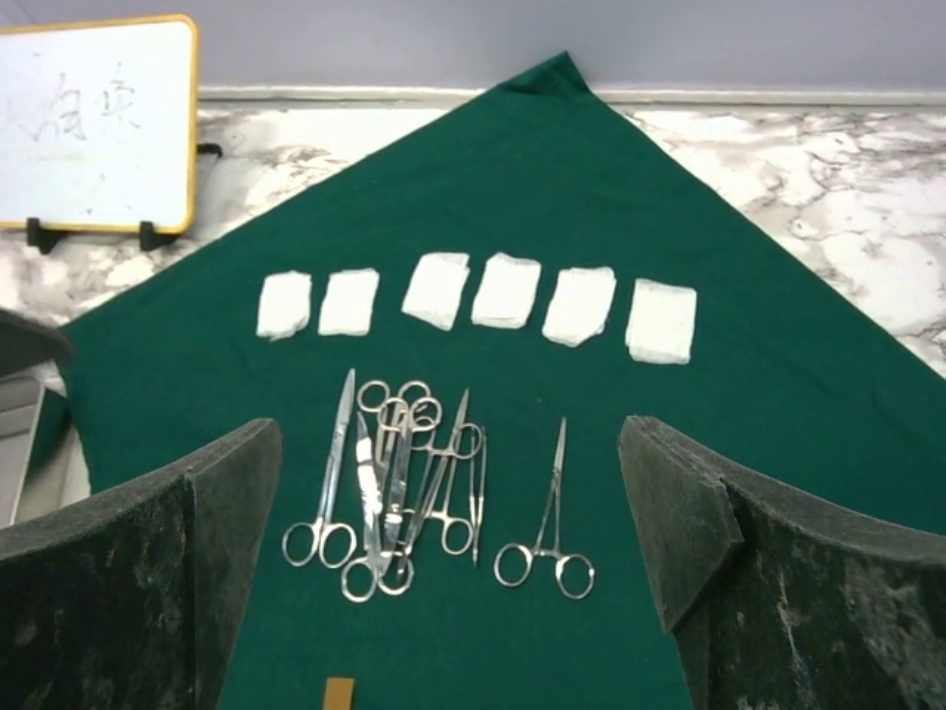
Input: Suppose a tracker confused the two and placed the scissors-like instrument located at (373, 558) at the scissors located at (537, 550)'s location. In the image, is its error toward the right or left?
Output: Right
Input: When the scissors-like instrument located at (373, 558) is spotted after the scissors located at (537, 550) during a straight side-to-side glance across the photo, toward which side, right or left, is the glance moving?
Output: Left
